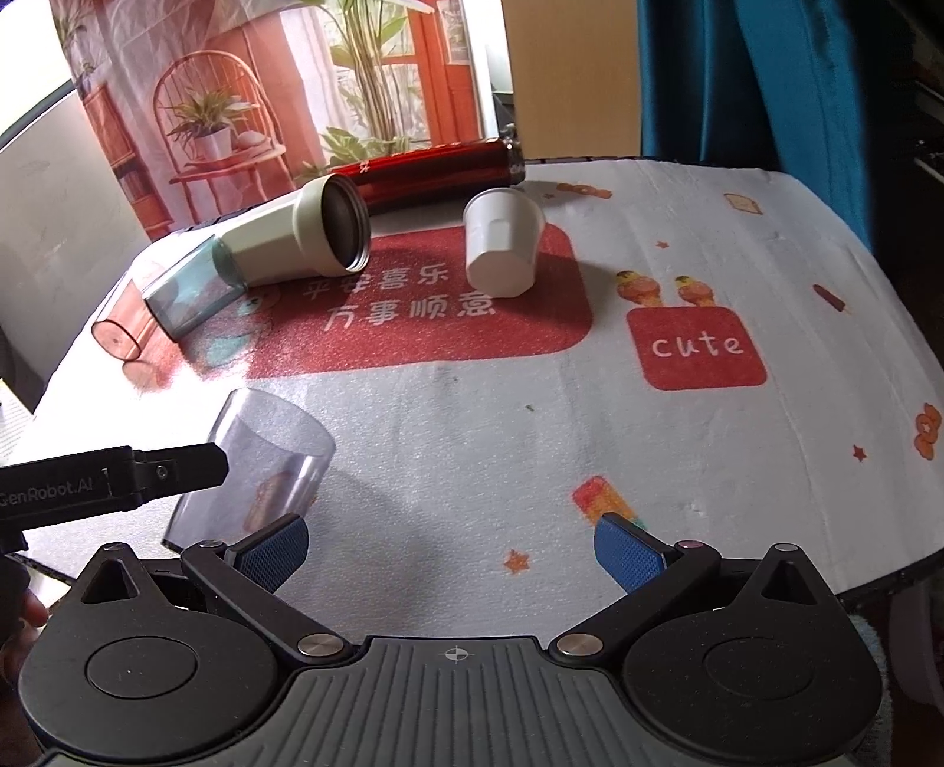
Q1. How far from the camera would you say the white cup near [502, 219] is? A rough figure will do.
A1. 289mm

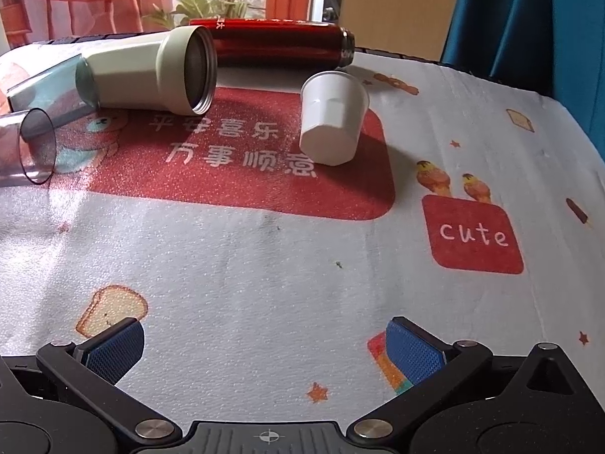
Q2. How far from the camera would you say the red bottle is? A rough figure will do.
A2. 389mm

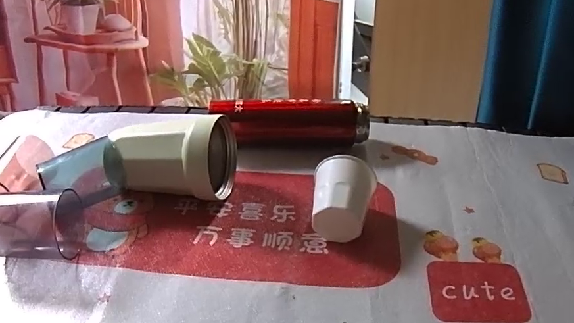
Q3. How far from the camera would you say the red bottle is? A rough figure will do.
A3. 579mm

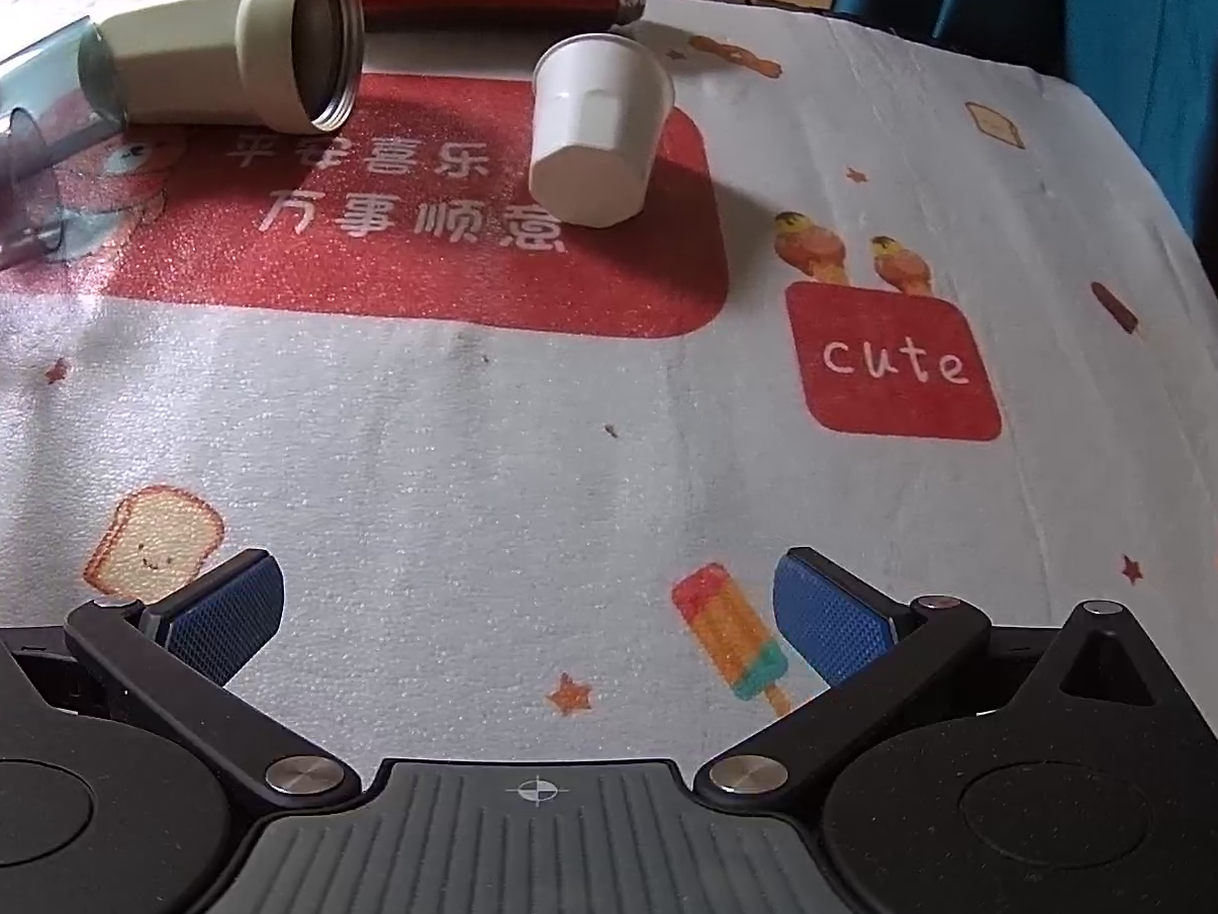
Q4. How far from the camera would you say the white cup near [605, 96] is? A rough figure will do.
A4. 289mm

